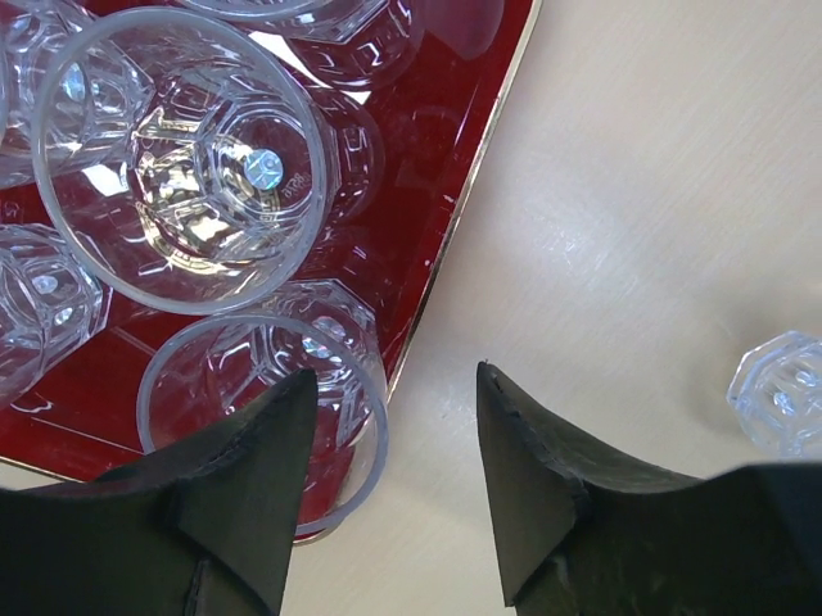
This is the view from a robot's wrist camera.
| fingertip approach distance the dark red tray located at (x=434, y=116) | 7.8 centimeters |
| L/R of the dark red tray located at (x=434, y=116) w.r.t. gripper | right |
